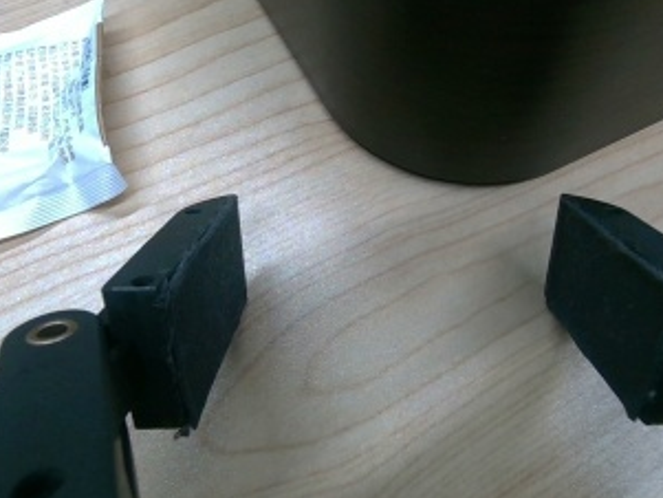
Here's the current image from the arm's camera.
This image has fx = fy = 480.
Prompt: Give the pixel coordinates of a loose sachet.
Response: (14, 128)

